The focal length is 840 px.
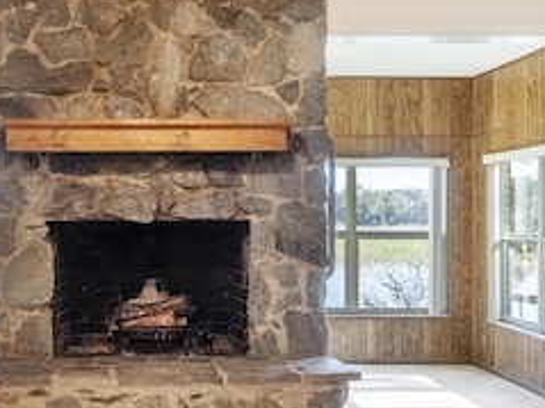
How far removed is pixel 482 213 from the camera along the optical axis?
26.2 ft

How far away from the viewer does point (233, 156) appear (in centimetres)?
444

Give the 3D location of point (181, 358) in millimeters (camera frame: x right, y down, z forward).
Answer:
(-473, 795, 4283)

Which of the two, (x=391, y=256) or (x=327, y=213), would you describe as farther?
(x=391, y=256)

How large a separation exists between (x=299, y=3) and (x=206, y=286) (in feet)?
5.50

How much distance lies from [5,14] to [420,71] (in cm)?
445

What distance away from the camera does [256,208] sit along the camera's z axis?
4469 mm

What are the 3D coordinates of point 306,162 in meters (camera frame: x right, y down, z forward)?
(0.17, -0.22, 4.52)

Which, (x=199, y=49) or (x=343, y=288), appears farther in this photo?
(x=343, y=288)

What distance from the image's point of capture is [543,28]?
15.5 feet

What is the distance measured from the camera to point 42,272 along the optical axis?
4.26m

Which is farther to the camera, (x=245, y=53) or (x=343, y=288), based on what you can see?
(x=343, y=288)

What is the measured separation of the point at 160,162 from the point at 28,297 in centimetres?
99

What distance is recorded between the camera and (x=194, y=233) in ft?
16.0

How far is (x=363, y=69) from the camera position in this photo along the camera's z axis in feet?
25.0

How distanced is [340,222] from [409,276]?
0.82 metres

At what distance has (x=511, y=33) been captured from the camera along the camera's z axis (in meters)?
4.72

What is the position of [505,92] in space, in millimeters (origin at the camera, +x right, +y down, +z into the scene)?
(1961, -960, 7564)

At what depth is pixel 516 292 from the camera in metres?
7.53

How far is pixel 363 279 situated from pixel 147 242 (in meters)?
3.62

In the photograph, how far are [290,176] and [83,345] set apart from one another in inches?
58.1
